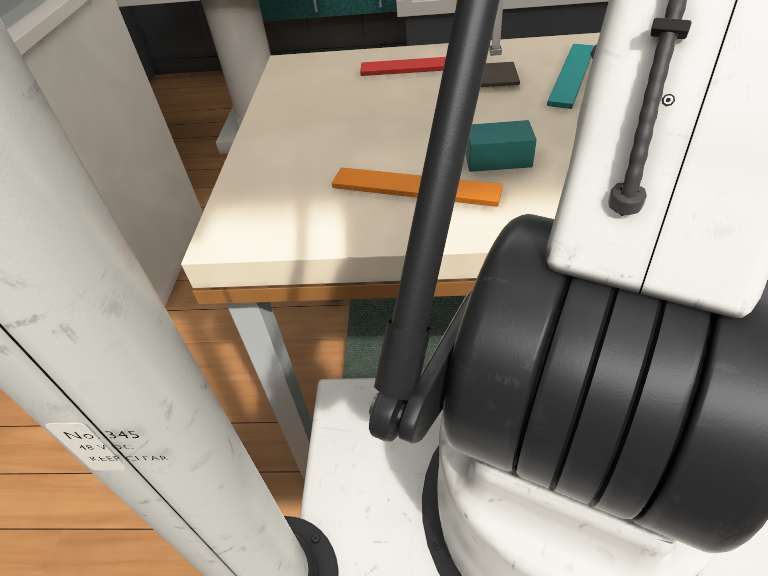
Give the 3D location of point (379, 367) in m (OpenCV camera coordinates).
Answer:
(-0.002, 0.033, 0.221)

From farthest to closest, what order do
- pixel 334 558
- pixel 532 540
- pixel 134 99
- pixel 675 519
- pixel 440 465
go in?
pixel 134 99
pixel 334 558
pixel 440 465
pixel 532 540
pixel 675 519

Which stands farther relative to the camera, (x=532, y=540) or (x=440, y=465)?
(x=440, y=465)

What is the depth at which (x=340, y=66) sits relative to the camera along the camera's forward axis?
3.758ft

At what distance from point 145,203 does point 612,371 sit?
171.0 cm

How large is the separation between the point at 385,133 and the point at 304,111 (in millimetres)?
188

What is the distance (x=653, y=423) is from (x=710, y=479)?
0.088ft

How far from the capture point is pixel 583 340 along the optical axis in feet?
0.674

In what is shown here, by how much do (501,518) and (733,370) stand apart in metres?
0.144

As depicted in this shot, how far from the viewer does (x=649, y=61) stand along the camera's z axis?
189 millimetres

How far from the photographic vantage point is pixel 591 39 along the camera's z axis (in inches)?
44.83

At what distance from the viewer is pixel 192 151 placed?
2.454 metres

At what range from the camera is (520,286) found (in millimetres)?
219

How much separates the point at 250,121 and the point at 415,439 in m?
0.914

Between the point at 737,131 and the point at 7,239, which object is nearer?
the point at 7,239

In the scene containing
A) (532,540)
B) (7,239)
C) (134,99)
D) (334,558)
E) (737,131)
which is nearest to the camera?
(7,239)

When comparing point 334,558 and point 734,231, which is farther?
point 334,558

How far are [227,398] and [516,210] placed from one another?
105.9 centimetres

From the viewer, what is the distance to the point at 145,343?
162mm

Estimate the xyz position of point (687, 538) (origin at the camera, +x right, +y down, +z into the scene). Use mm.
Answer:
(123, 102, 213)

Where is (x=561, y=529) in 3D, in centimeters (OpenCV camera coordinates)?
(8.9, 12.2, 26.5)

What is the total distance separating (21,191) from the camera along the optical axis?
0.116 metres

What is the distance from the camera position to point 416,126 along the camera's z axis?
37.13 inches
